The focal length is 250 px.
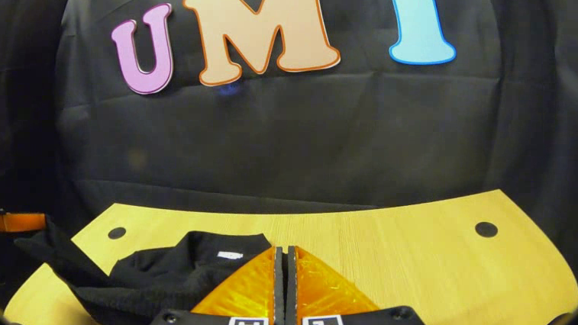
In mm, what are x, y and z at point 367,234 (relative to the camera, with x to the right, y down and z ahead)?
(157, 161, 464)

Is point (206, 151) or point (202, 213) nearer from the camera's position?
point (202, 213)

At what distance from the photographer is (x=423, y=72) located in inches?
19.10

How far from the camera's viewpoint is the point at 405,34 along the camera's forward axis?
459mm

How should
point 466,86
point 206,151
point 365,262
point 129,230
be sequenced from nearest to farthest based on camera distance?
point 365,262 < point 466,86 < point 129,230 < point 206,151

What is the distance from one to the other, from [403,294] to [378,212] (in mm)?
248

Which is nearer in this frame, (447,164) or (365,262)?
(365,262)

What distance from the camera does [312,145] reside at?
63.1 centimetres

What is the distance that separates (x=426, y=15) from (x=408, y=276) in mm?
607

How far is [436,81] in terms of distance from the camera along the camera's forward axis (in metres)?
0.484

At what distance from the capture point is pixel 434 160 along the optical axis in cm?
55.9

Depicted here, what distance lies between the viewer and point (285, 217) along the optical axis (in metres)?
0.564

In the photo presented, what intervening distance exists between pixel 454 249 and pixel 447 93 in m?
0.388

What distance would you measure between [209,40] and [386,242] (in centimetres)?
66.7

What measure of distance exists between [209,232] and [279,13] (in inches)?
23.47

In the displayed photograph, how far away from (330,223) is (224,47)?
0.538 meters

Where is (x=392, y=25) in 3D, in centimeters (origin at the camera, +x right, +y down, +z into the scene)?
(23.7, -35.2, 45.9)

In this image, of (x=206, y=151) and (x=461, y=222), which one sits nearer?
(x=461, y=222)

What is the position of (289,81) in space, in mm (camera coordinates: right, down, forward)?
(2, -222, 576)

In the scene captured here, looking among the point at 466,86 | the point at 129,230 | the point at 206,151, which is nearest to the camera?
the point at 466,86

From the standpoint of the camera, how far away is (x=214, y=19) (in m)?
0.522

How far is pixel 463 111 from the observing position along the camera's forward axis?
489 mm

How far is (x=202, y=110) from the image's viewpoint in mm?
654
